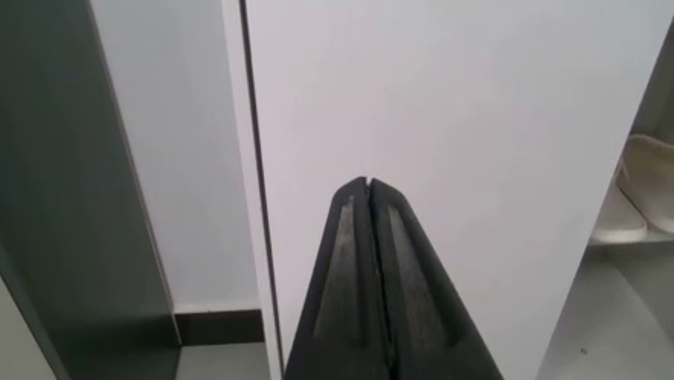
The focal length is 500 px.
**Question:** How far is the white slippers located at <673, 186> from me, looking through this camera? A rough figure will do.
**Answer:** approximately 20 inches

**Question:** Camera-to-point <138, 130> range? A rough figure will do.
**Answer:** approximately 22 inches

**Question:** Am I right that point <52, 290> is closer to the camera than point <647, 28>, or not?
**Answer:** nope

**Question:** Check which of point <57, 95> and point <244, 69> is farther from the camera.
**Answer:** point <57, 95>

**Question:** camera to point <148, 177> distance pls
A rough figure will do.
**Answer:** approximately 24 inches

**Question:** Determine the distance from point <138, 130> to the white slippers located at <673, 186>. A rough figure will do.
**Answer:** approximately 22 inches

**Question:** What's the z-distance of point <392, 69> from the camera? A rough figure will do.
**Answer:** approximately 11 inches

